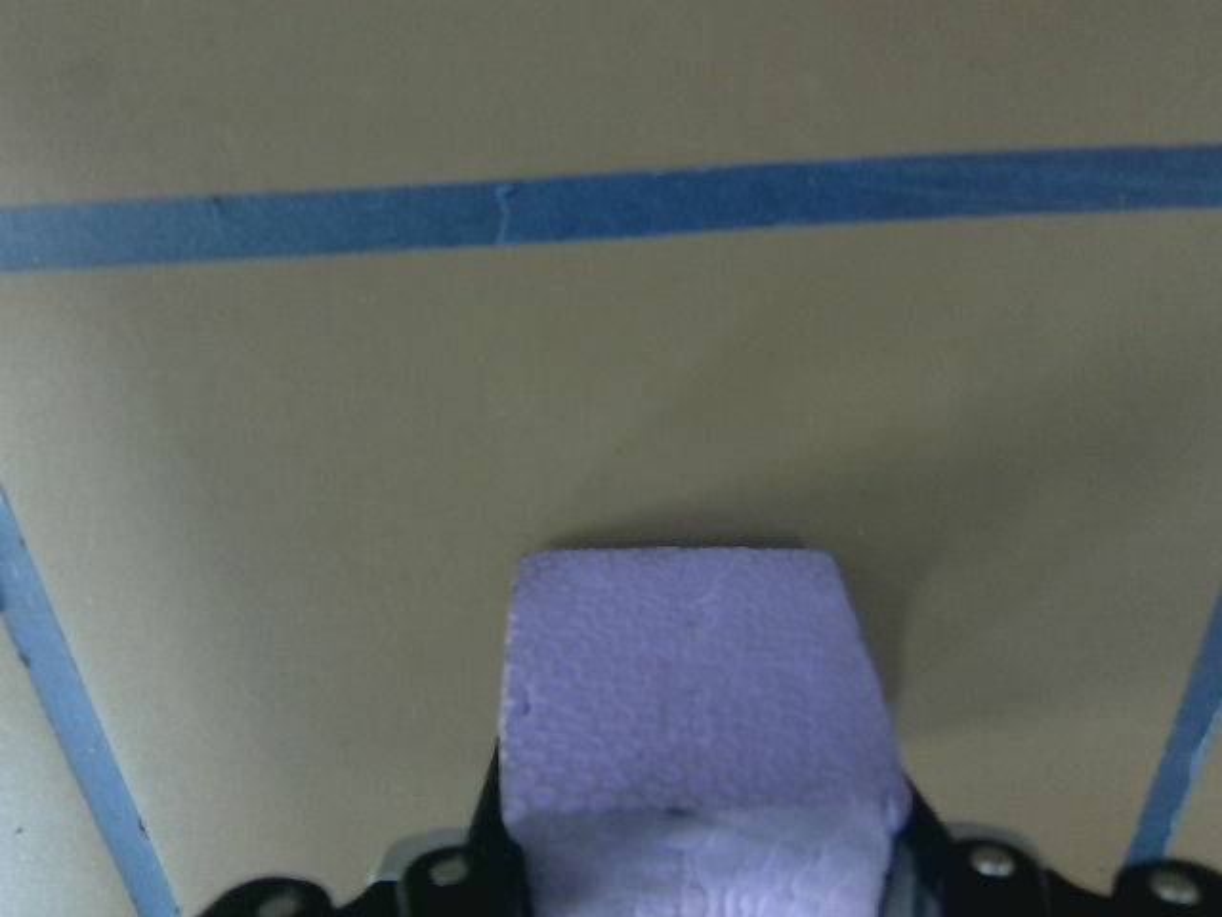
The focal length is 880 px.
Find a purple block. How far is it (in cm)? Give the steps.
Location: (701, 759)
Endpoints: (501, 732), (890, 732)
Size in pixels = 890 - 501 = 389 px
Real size: about 5.7 cm
Depth = focal length * real size / size in pixels = 880 * 5.7 / 389 = 12.9 cm
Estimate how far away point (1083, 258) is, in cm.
14.8
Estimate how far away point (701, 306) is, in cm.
14.9
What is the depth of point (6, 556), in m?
0.165
